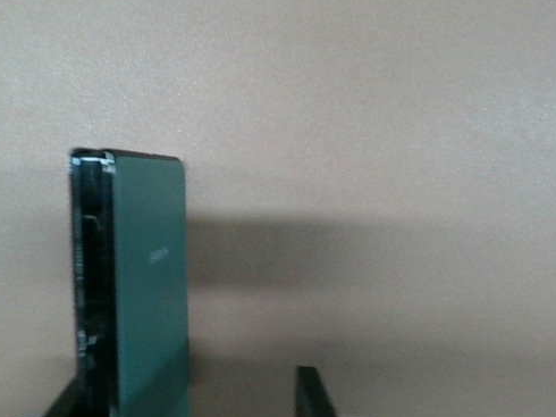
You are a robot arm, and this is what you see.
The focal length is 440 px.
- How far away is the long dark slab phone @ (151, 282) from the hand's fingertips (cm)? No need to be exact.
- The long dark slab phone @ (151, 282) is 5cm away.
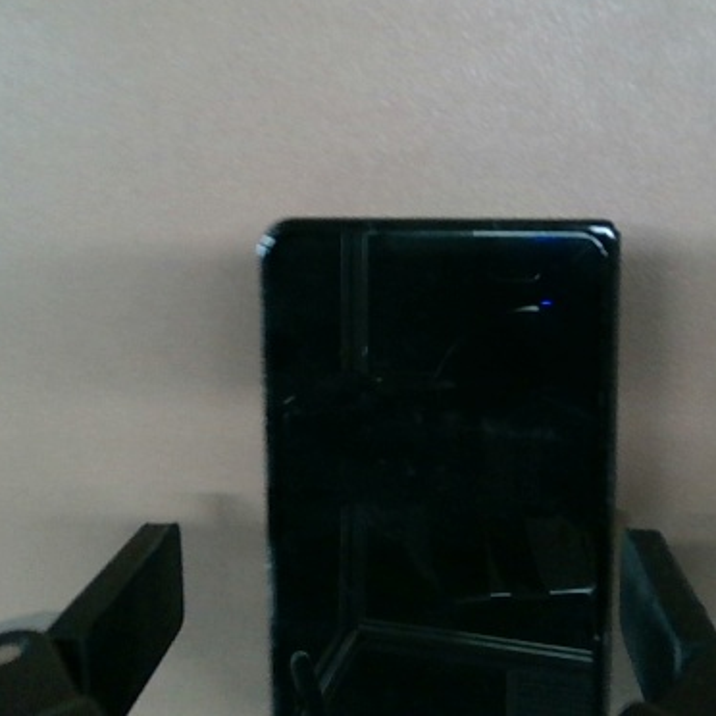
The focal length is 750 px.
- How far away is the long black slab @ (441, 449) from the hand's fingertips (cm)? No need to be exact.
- The long black slab @ (441, 449) is 3cm away.
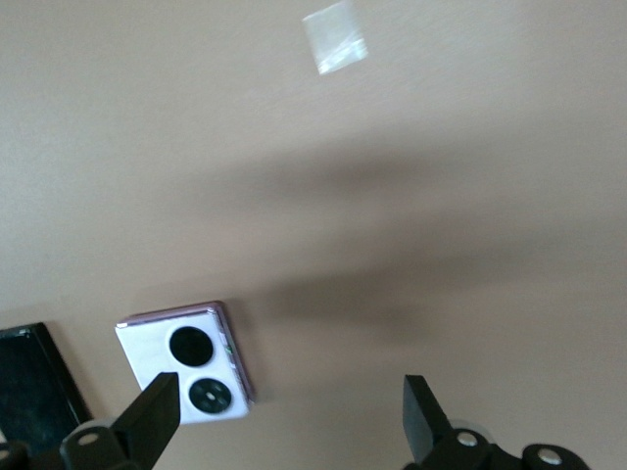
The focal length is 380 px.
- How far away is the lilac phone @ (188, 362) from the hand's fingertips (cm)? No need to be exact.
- The lilac phone @ (188, 362) is 12cm away.
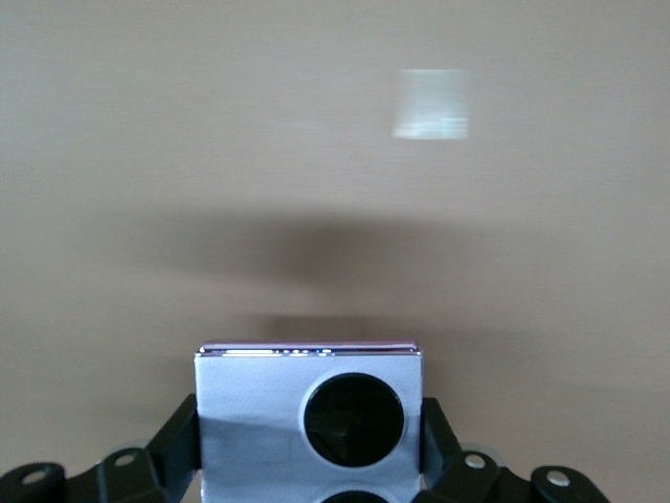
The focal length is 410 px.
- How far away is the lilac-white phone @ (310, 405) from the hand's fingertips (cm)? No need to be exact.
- The lilac-white phone @ (310, 405) is 4cm away.
